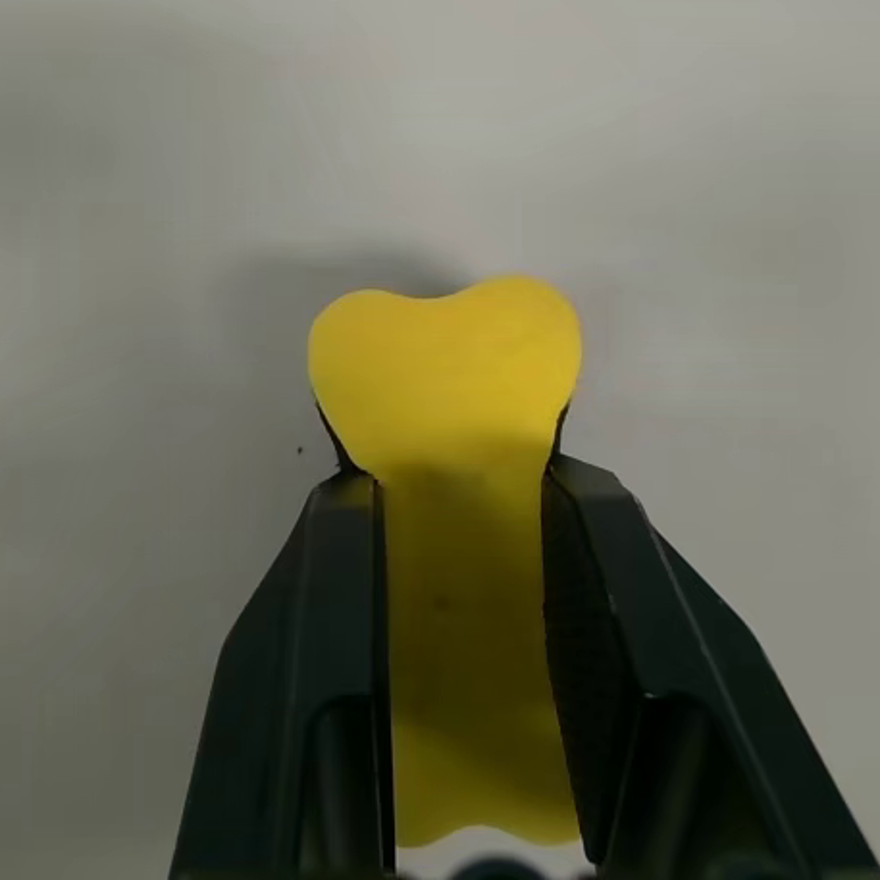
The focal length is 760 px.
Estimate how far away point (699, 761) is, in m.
0.062
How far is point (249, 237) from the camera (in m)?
0.116
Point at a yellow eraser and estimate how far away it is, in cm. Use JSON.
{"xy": [445, 359], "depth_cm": 9.4}
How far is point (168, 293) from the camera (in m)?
0.114
